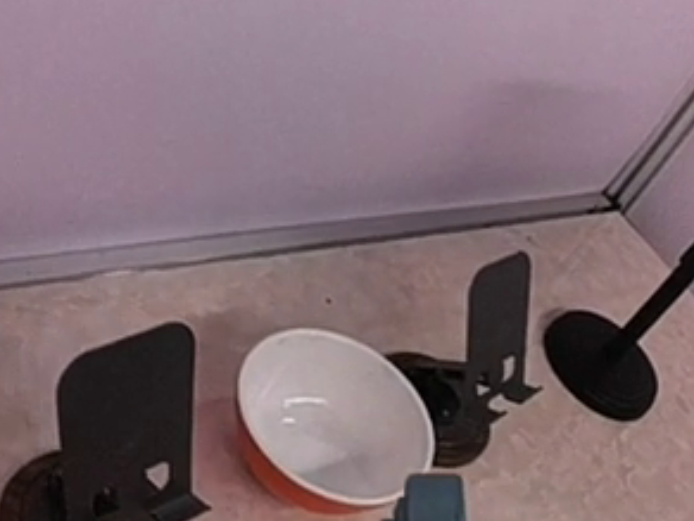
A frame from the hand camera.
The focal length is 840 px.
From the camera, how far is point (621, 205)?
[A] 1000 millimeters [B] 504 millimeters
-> A
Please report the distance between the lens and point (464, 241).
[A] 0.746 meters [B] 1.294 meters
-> A
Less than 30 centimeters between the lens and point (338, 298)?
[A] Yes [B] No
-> B
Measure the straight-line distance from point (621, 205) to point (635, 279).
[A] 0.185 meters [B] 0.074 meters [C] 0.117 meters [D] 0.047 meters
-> A
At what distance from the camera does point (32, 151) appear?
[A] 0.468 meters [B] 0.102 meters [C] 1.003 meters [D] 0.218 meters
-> A
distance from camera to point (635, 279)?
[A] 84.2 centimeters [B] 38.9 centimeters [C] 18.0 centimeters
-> A
